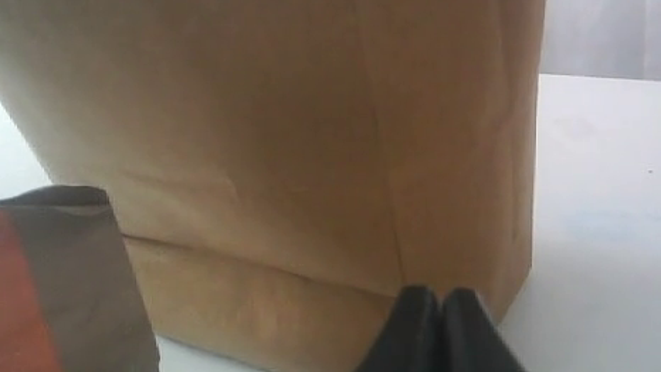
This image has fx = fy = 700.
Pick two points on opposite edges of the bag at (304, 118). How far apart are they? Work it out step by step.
True size ≈ 27.1 cm
Opposite edges: (13, 118), (535, 118)
Size in pixels = 535 - 13 = 522 px
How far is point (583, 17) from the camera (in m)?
0.789
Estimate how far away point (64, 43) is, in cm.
30.5
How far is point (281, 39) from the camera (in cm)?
25.9
